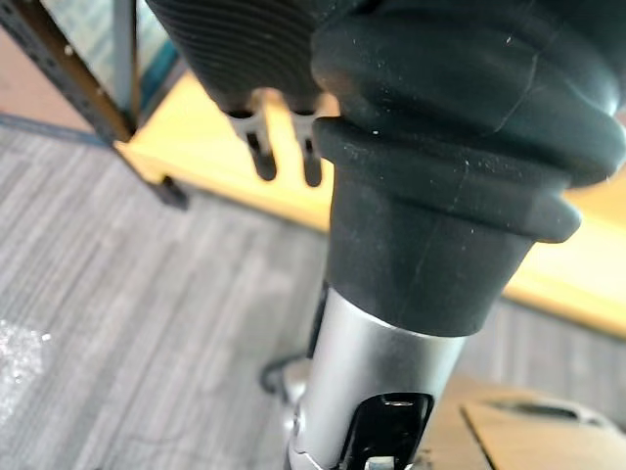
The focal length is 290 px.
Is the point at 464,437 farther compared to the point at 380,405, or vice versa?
the point at 464,437

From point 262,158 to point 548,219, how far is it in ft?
0.504

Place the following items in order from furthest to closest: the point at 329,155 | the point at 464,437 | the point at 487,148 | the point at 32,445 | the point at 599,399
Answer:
the point at 599,399 → the point at 32,445 → the point at 464,437 → the point at 329,155 → the point at 487,148

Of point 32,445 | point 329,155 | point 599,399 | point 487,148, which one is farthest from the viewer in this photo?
point 599,399

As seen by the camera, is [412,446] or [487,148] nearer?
[487,148]

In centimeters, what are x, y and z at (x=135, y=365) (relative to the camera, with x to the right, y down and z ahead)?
(-31.2, 20.2, 49.7)

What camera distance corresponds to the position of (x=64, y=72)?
12.92 inches

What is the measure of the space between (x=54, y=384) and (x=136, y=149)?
403 mm

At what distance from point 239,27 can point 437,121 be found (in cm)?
5.7

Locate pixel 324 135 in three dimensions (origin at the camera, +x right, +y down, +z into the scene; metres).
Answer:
(0.001, -0.030, 0.083)

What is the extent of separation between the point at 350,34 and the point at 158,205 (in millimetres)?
616

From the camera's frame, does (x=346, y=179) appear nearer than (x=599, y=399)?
Yes

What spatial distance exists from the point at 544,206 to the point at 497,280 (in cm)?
3.1

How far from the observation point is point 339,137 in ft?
0.256

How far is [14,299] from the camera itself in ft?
1.688

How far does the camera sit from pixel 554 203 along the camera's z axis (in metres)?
0.064

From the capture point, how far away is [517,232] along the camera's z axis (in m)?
0.071

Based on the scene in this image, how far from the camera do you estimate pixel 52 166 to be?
0.600 metres

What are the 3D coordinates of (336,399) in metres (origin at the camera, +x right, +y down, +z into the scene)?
(0.005, 0.047, 0.091)

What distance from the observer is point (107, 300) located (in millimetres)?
527

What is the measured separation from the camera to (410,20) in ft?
0.221

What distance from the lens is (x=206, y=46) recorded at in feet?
0.272

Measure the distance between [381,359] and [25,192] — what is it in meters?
0.788
